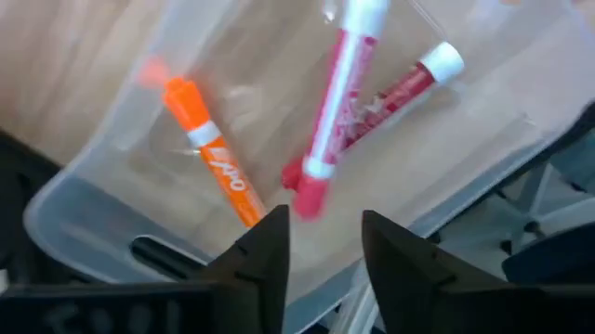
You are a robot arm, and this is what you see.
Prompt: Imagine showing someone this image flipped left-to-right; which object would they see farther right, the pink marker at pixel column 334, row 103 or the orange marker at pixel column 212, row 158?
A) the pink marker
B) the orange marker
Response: B)

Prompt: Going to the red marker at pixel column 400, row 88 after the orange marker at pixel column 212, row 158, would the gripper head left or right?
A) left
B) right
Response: B)

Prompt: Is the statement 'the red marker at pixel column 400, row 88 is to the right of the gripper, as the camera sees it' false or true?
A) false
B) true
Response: B)

